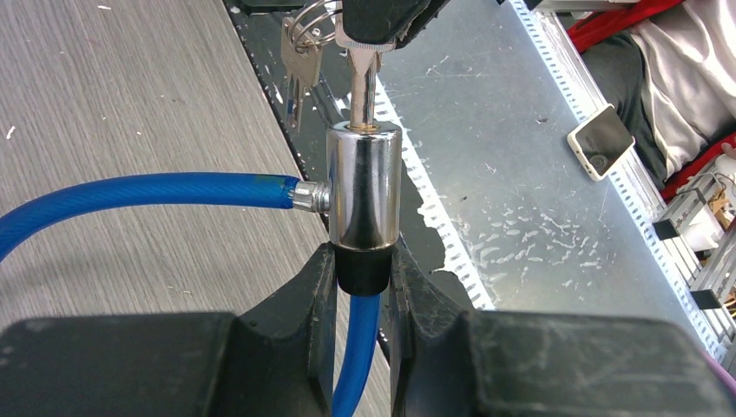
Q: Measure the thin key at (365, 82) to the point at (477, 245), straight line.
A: roughly 31.3 centimeters
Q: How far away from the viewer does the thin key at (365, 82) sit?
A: roughly 10.9 centimeters
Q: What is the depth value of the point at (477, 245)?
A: roughly 39.0 centimeters
